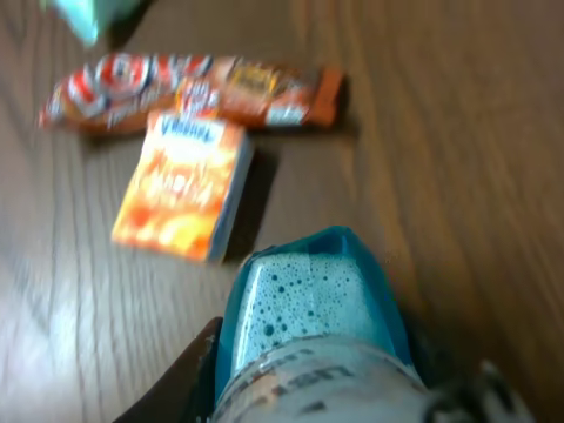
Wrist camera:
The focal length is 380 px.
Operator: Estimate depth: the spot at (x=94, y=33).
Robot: Close to 241mm.
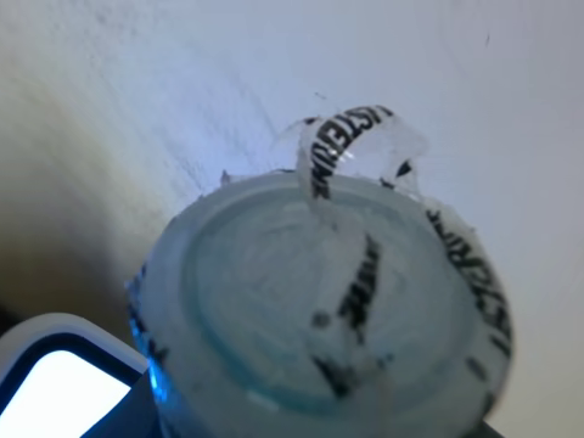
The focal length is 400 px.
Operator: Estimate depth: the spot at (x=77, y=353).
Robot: Close to 144mm.
